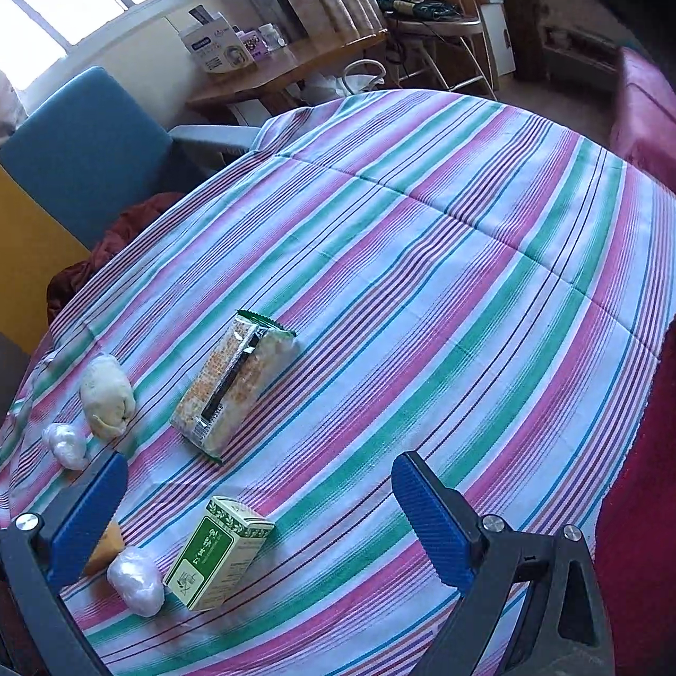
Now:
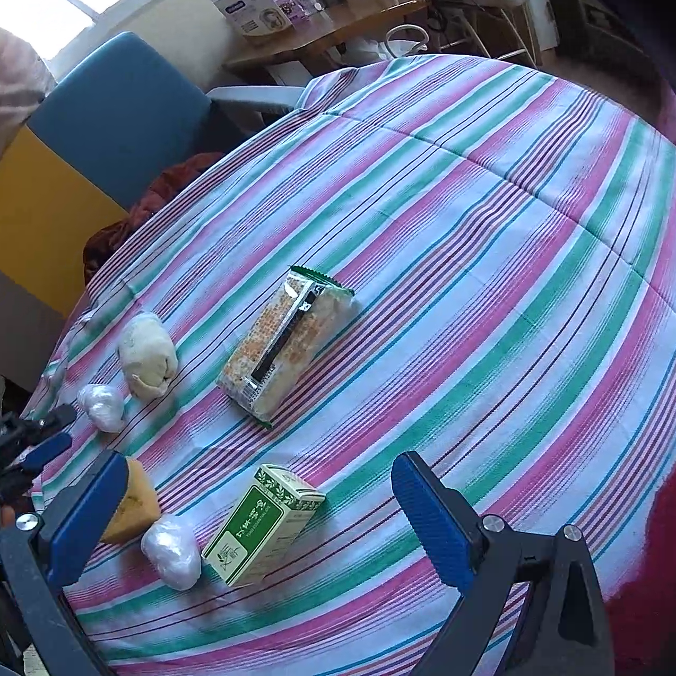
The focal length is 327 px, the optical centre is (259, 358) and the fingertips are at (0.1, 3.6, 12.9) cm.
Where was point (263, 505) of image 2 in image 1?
[215, 534]
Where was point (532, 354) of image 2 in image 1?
[468, 380]
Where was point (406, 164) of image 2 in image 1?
[350, 205]
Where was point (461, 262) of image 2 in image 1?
[398, 299]
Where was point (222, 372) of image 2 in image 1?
[175, 412]
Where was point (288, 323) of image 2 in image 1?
[234, 365]
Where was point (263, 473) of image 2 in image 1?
[214, 504]
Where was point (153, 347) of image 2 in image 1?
[112, 389]
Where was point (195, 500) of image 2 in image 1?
[155, 533]
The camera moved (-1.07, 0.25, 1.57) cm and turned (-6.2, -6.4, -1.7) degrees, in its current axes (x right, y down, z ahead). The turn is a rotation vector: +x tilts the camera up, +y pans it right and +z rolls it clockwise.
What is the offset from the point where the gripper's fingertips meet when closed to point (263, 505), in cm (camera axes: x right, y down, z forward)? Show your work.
Same point in image 1: (215, 534)
Lens distortion: too large to triangulate
Depth by eye ≈ 15.9 cm
Right of the camera ≈ 0.2 cm
Down from the camera ≈ 7.7 cm
Offset = (right, down, depth) - fingertips = (0.2, 7.7, 15.9) - (0.1, 3.6, 12.9) = (0.1, 4.1, 3.0) cm
Between the fingers? no
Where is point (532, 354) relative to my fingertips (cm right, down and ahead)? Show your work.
Same point in image 1: (468, 380)
Lens distortion: too large to triangulate
Depth by eye ≈ 13.2 cm
Right of the camera ≈ 14.9 cm
Down from the camera ≈ -0.2 cm
Offset = (right, down, depth) - fingertips = (14.9, -0.2, 13.2) - (0.1, 3.6, 12.9) = (14.8, -3.8, 0.3) cm
Between the fingers? no
